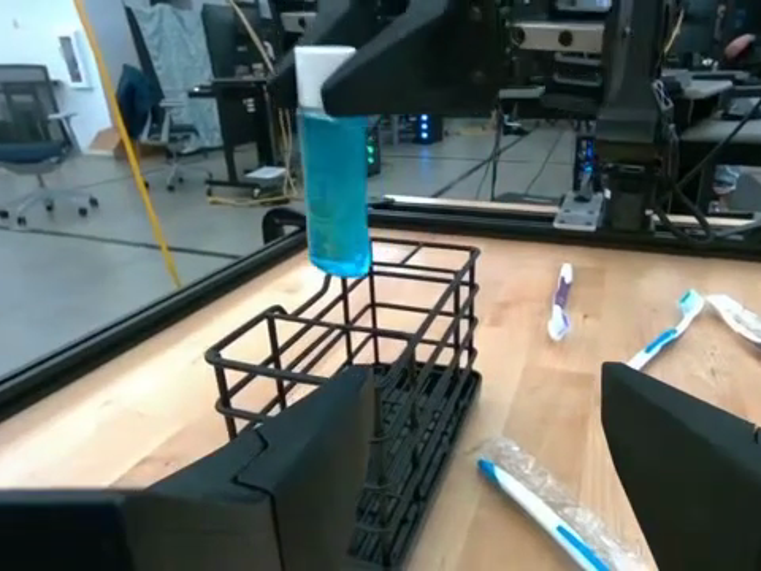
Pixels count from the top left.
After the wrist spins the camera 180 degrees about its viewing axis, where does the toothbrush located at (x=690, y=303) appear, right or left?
left
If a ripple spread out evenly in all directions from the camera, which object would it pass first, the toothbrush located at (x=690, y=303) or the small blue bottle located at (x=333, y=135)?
the small blue bottle
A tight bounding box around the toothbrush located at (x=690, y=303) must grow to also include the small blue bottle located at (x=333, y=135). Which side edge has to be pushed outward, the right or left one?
left
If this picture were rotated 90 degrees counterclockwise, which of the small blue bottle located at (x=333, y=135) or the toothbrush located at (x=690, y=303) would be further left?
the small blue bottle
